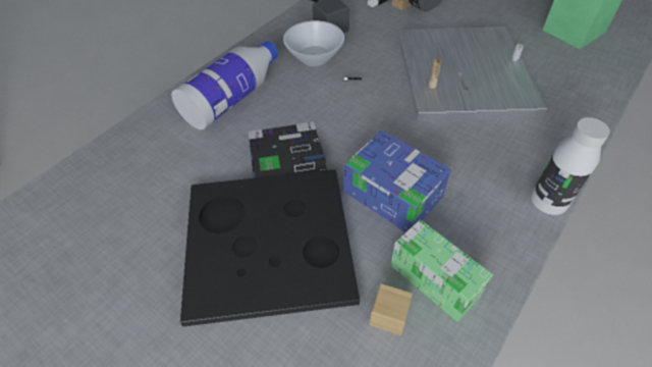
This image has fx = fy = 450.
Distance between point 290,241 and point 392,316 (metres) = 0.141
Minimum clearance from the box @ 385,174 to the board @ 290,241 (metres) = 0.005
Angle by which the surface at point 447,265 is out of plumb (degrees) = 90
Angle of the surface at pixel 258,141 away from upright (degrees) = 79
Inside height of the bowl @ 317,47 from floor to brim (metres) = 0.031
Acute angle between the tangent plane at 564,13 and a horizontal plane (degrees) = 90
